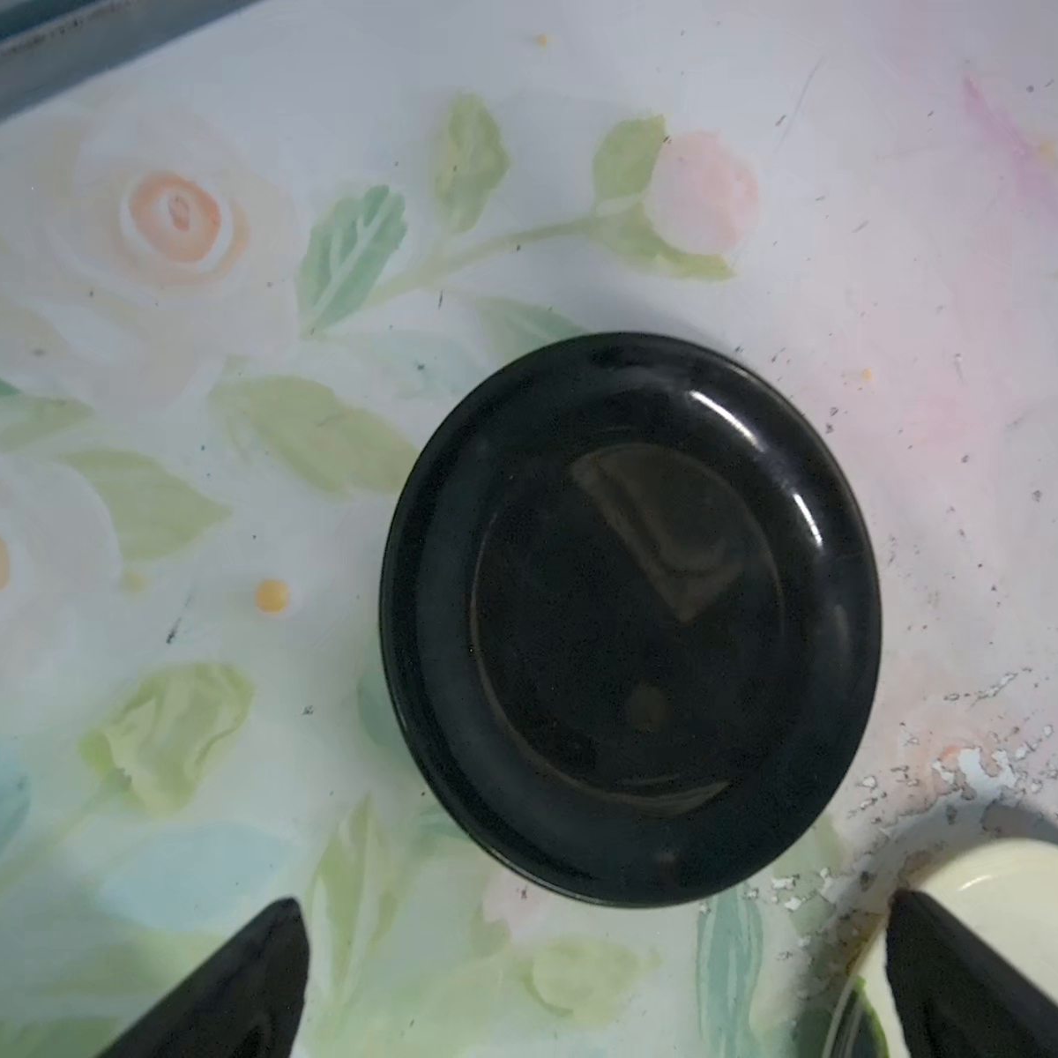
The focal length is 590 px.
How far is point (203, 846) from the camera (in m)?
0.148
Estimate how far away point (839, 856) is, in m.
0.196
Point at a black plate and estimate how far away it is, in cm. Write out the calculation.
Pixel: (631, 614)
Edge pixels: (379, 619), (880, 619)
Apparent span = 880 - 379 = 501 px
True span ≈ 14.9 cm
Depth = focal length × true span / apparent span = 590 × 14.9 / 501 = 17.5 cm
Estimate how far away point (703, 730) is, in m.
0.183
